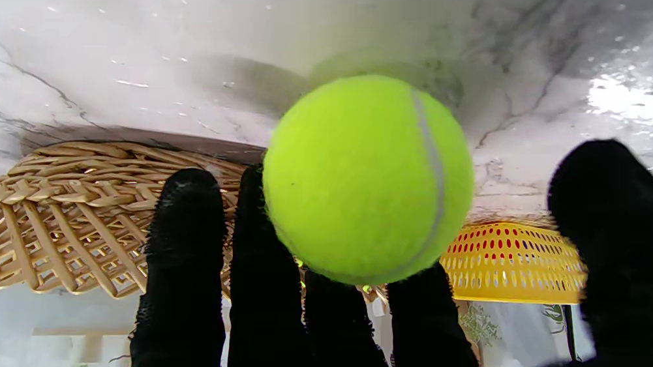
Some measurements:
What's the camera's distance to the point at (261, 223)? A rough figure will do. 0.11 m
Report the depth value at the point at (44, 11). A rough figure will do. 0.09 m
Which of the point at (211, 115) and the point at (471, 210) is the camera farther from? The point at (471, 210)
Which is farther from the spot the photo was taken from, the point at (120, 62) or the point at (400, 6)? The point at (120, 62)
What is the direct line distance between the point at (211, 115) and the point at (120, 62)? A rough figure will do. 0.04 m
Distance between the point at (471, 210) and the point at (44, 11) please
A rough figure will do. 0.28 m
